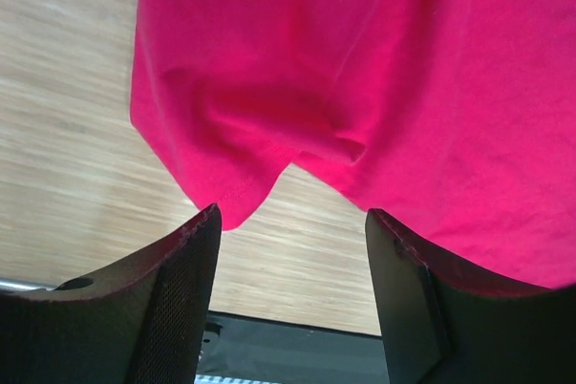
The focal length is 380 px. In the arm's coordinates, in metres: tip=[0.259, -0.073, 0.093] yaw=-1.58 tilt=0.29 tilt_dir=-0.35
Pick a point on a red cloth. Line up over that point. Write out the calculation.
Red cloth: at (428, 73)
Spot straight below the gripper: (286, 139)
Error right in the image ≈ 0.081 m
Error up in the image ≈ 0.025 m
Image right, in the arm's axes = (cos(yaw), sin(yaw)) = (cos(-1.58), sin(-1.58)) = (-0.009, -1.000)
Image up, in the arm's axes = (-sin(yaw), cos(yaw)) = (1.000, -0.009)
Move = error right · image right + error up · image up = 0.081 · (-0.009, -1.000) + 0.025 · (1.000, -0.009) = (0.024, -0.081) m
New position = tip + move = (0.259, -0.073) + (0.024, -0.081) = (0.283, -0.154) m
Distance to move = √(0.024² + (-0.081)²) = 0.084 m
Lined up to begin with (within 0.02 m)? 0.084 ≥ 0.02, so no
